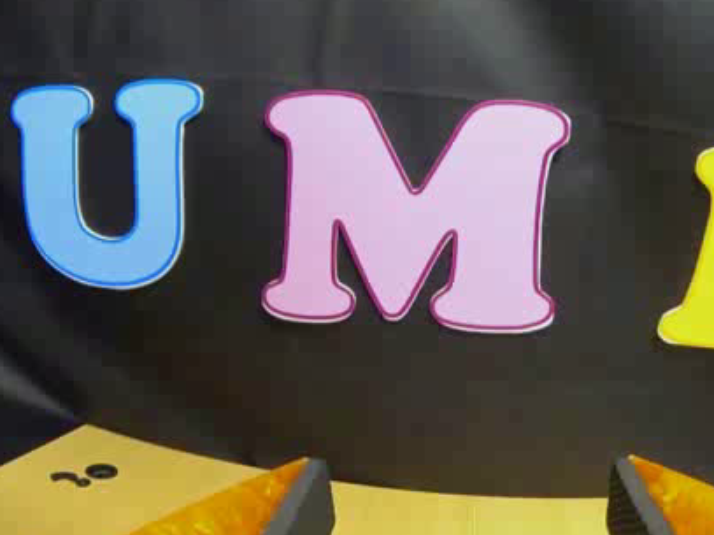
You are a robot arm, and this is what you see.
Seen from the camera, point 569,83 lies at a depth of 22.7 inches.
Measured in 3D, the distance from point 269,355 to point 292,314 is 3.2 inches.
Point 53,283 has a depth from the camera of 30.9 inches.
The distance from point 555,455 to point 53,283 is 30.6 inches.
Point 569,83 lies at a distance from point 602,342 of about 14.1 inches.
